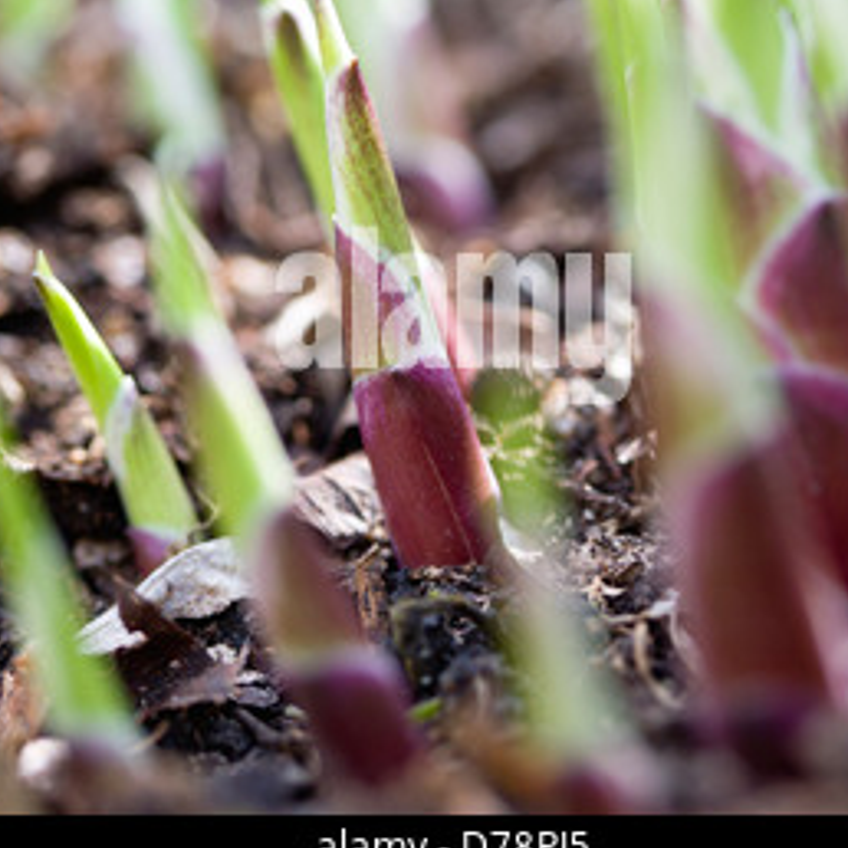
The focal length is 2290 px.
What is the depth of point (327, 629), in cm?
24.8
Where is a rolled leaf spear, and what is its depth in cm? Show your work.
Position in the image: (274, 527)
Opposite edges: (142, 185), (379, 783)
Apparent size = √((379 − 142)² + (783 − 185)²) = 643 px
Actual size ≈ 7.0 cm
Distance = focal length × actual size / apparent size = 2290 × 7.0 / 643 = 24.9 cm
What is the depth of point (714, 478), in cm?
23.2
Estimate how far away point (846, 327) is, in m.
0.261
